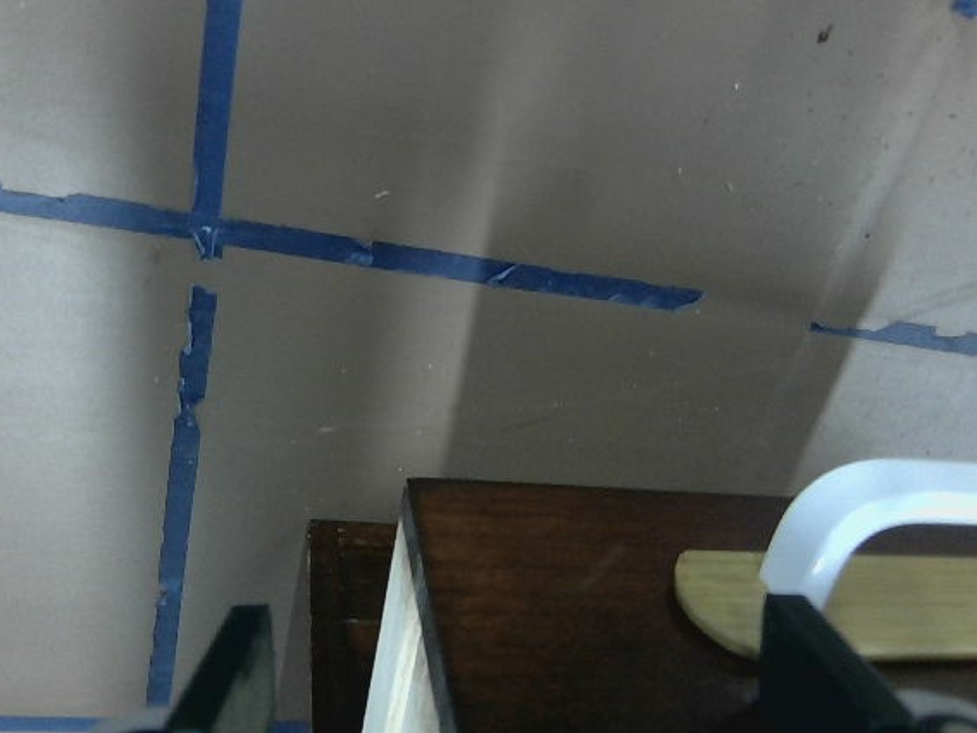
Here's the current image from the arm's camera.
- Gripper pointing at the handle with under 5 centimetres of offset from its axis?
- No
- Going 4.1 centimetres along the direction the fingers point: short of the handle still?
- No
